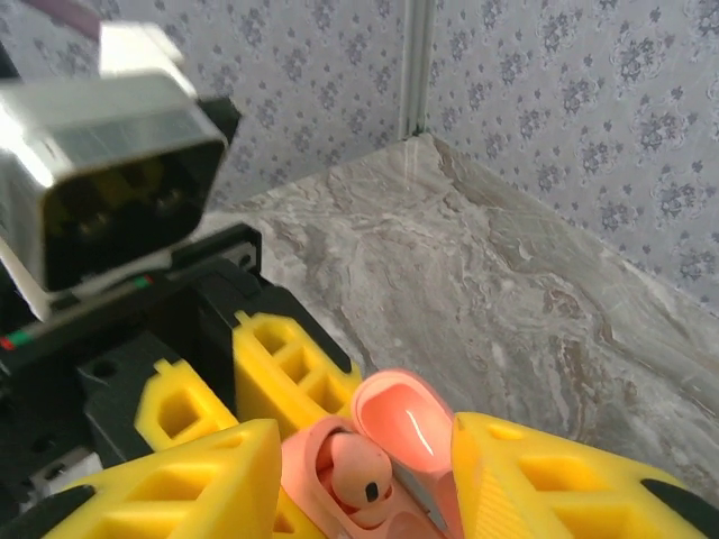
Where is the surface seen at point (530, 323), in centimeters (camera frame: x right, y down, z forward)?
(20.2, 6.6, 52.2)

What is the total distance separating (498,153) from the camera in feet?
2.433

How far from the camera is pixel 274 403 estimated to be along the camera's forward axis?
121 millimetres

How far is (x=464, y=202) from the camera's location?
688 millimetres

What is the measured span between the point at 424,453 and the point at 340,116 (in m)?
0.755

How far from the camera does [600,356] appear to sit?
489 mm

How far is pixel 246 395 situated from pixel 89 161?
0.081 metres

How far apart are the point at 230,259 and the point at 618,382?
0.465 meters

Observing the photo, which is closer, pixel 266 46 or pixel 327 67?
pixel 266 46

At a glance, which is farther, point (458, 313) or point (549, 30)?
point (549, 30)

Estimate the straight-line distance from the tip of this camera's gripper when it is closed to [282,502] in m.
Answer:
0.028

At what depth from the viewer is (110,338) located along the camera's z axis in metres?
0.120

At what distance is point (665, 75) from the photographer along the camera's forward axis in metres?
0.485

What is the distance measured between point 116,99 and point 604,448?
481mm

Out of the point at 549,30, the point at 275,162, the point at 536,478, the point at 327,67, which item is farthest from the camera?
the point at 275,162

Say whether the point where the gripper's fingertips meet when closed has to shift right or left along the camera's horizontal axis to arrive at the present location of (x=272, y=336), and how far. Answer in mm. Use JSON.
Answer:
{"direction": "left", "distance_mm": 29}

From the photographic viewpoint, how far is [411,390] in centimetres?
10.9

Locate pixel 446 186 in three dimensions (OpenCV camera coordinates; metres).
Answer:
(0.138, -0.134, 0.717)

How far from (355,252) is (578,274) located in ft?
0.978

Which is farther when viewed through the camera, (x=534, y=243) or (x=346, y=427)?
(x=534, y=243)

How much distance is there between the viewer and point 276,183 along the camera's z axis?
79.8 cm

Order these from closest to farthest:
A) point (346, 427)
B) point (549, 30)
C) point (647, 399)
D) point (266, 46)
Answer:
1. point (346, 427)
2. point (647, 399)
3. point (549, 30)
4. point (266, 46)

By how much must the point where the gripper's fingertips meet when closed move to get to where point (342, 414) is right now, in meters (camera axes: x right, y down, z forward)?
(-0.006, 0.005, 0.027)

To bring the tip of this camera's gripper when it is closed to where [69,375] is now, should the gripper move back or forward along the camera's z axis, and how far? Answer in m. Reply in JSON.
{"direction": "forward", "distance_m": 0.021}

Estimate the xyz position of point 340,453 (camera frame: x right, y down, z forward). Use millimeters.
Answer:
(-5, 42, 100)

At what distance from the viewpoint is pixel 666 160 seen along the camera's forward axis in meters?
0.519

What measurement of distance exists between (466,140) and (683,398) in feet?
1.707
